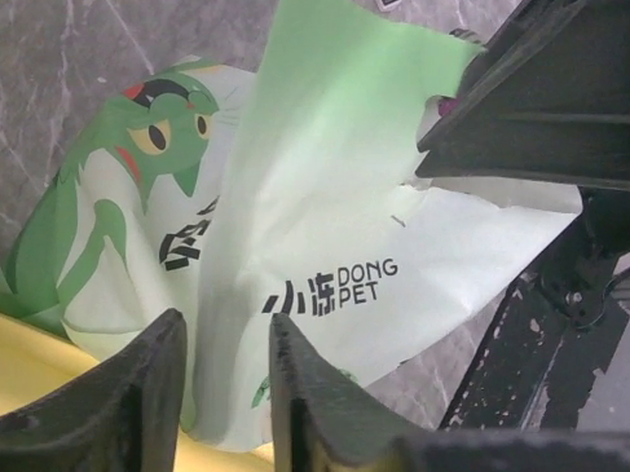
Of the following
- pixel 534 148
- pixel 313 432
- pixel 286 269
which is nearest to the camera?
pixel 313 432

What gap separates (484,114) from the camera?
20.0 cm

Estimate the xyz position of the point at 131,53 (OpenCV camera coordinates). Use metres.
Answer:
(-0.124, -0.122, 0.366)

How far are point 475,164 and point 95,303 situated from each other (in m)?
0.158

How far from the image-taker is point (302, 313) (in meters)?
0.175

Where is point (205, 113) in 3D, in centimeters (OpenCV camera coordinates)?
(-5.4, -6.0, 27.0)

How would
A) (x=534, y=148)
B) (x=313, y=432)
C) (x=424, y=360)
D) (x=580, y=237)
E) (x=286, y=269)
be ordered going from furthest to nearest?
(x=580, y=237)
(x=424, y=360)
(x=534, y=148)
(x=286, y=269)
(x=313, y=432)

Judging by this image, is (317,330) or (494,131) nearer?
(317,330)

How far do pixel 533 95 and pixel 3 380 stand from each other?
0.207 m

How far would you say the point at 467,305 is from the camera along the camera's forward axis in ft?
0.721

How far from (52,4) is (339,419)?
364mm

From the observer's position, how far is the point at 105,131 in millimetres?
230

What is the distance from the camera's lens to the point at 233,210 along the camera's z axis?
0.514ft

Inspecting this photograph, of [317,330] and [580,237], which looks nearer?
[317,330]

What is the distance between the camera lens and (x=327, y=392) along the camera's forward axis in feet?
0.297

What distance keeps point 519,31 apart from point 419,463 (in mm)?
208

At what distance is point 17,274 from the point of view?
10.33 inches

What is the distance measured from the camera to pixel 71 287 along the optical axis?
0.231 meters

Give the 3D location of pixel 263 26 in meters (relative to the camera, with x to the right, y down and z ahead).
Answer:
(-0.040, -0.156, 0.419)

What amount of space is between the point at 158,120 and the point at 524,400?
0.378 metres

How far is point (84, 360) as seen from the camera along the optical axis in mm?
237

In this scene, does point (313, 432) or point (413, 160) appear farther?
point (413, 160)

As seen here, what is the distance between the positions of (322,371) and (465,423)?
1.261ft
